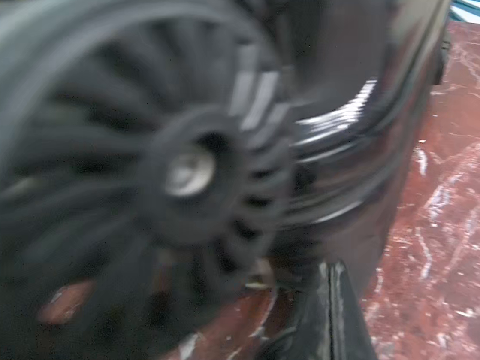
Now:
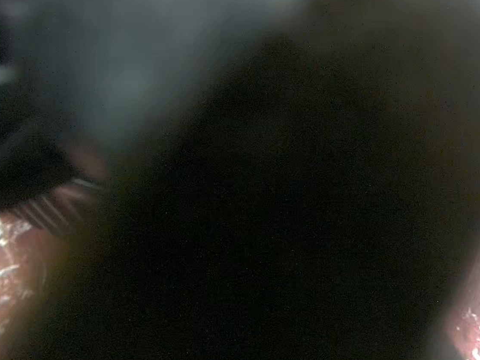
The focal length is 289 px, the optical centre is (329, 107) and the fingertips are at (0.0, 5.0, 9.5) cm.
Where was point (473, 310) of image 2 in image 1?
[445, 299]
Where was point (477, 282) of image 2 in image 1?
[453, 274]
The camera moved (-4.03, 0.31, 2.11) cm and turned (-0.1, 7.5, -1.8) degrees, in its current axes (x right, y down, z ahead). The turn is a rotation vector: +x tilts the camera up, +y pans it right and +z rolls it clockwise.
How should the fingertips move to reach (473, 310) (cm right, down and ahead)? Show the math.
Match in image 1: (445, 299)
Lens distortion: small
Without the rotation = (445, 299) rotated by (0.1, -7.5, 1.8) degrees = (397, 293)
Shift in x = 397 - 473 = -76 px
Pixels from centre = 397 - 329 = 68 px
Depth = (focal length * move right - pixels from centre * move ahead) / shift = (289 * (-4.03) - 68 * 2.11) / (-76) = (-1164.67 - 143.48) / (-76) = -1308.15 / (-76) = 17.2 cm
Right of the camera ~ 8.5 cm
Down from the camera ~ 11.4 cm
Offset = (right, down, depth) - fingertips = (8.5, 11.4, 17.2) - (0.0, 5.0, 9.5) = (8.5, 6.4, 7.7) cm
If I closed now, would that point be between the fingertips? no
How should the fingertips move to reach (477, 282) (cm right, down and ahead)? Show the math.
Match in image 1: (453, 274)
Lens distortion: small
Without the rotation = (453, 274) rotated by (0.1, -7.5, 1.8) degrees = (405, 269)
Shift in x = 405 - 477 = -72 px
Pixels from centre = 405 - 329 = 76 px
Depth = (focal length * move right - pixels from centre * move ahead) / shift = (289 * (-4.03) - 76 * 2.11) / (-72) = (-1164.67 - 160.36) / (-72) = -1325.03 / (-72) = 18.4 cm
Right of the camera ~ 9.5 cm
Down from the camera ~ 10.5 cm
Offset = (right, down, depth) - fingertips = (9.5, 10.5, 18.4) - (0.0, 5.0, 9.5) = (9.5, 5.5, 8.9) cm
If I closed now, would that point be between the fingertips? no
